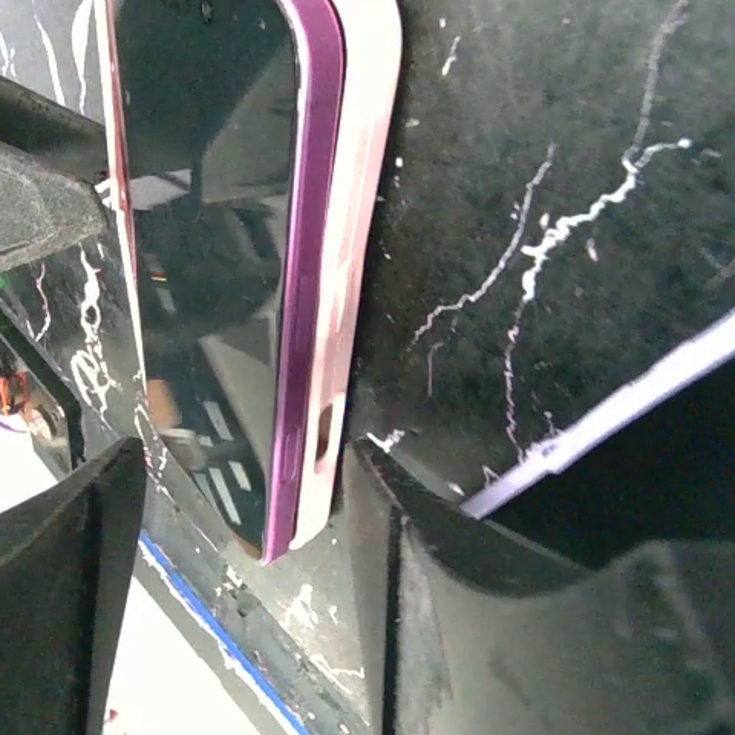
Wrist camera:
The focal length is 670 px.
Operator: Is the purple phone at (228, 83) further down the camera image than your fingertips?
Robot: No.
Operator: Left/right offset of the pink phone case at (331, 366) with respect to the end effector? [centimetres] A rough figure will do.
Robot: Roughly 2 cm to the right.
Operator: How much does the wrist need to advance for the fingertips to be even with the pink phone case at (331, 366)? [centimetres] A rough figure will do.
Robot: Estimated 1 cm.
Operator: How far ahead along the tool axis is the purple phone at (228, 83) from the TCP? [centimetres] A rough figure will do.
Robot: 3 cm forward.
